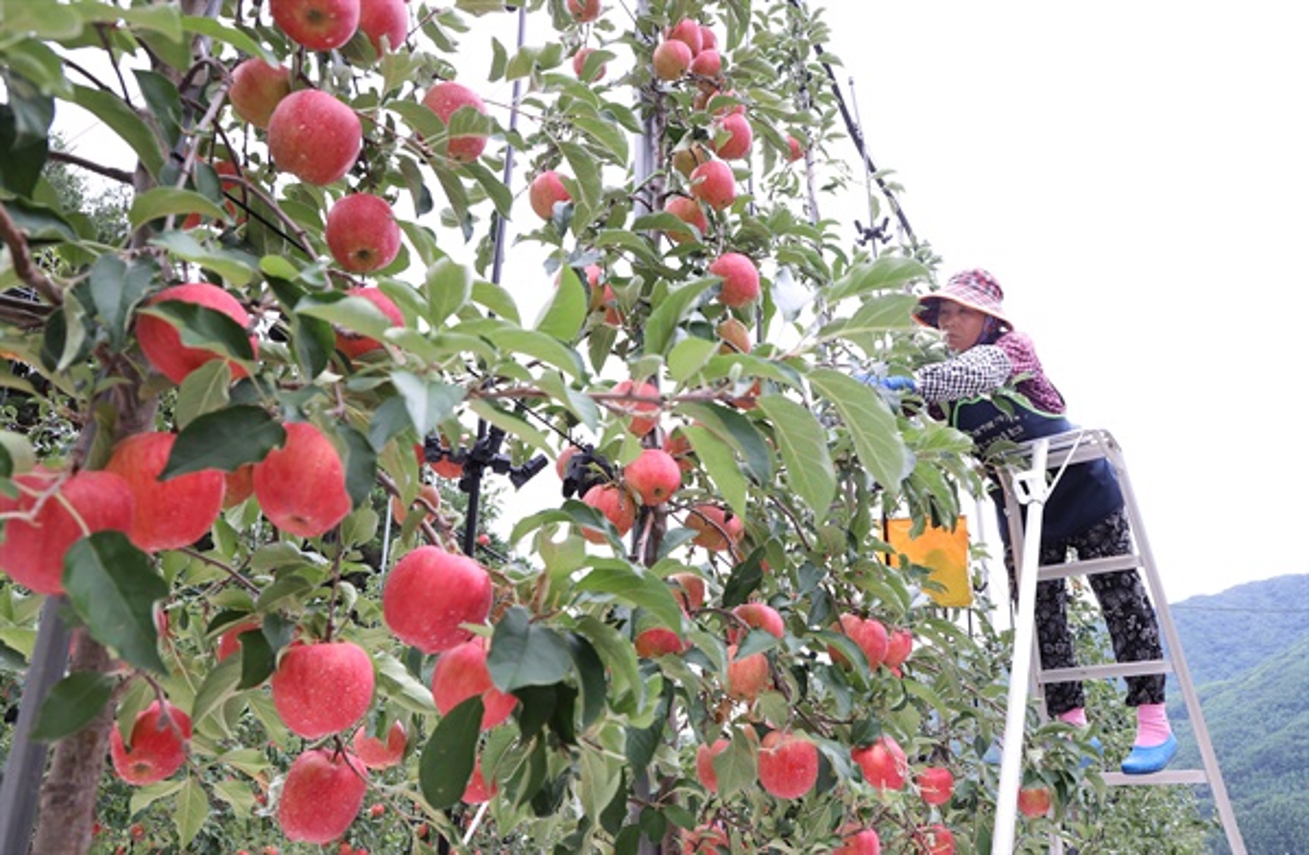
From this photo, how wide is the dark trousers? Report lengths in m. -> Approx. 0.35 m
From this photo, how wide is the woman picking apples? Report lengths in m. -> Approx. 0.35 m
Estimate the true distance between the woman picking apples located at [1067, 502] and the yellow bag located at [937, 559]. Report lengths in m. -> Approx. 0.47 m
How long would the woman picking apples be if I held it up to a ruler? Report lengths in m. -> Approx. 1.58 m
